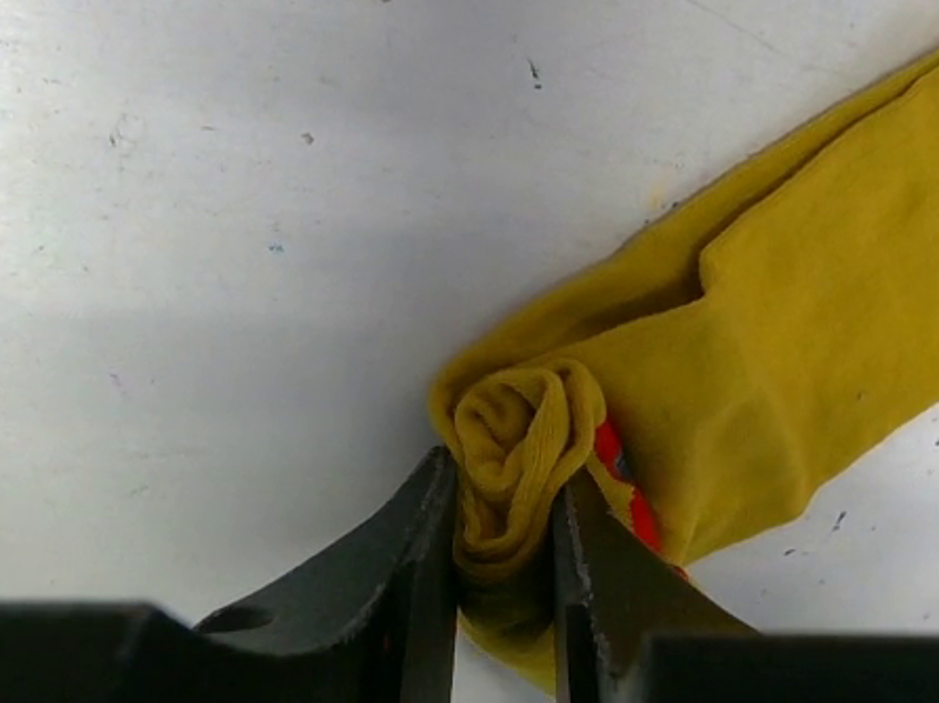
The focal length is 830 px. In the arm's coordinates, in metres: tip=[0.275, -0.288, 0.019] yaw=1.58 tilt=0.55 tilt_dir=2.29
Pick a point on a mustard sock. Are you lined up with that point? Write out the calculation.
Mustard sock: pixel (868, 266)
Where the gripper would land: (490, 438)
Offset right in the picture ≈ 0.077 m
Offset up in the picture ≈ 0.026 m
Picture right, in the arm's axes = (cos(yaw), sin(yaw)) = (cos(1.58), sin(1.58)) = (-0.009, 1.000)
Picture up, in the arm's axes = (-sin(yaw), cos(yaw)) = (-1.000, -0.009)
Move = offset right × picture right + offset up × picture up = 0.077 × (-0.009, 1.000) + 0.026 × (-1.000, -0.009) = (-0.027, 0.077) m
Goal = tip + move = (0.275, -0.288) + (-0.027, 0.077) = (0.248, -0.211) m
Length of the move = √((-0.027)² + 0.077²) = 0.082 m
Lined up (within 0.02 m)? 0.082 ≥ 0.02, so no
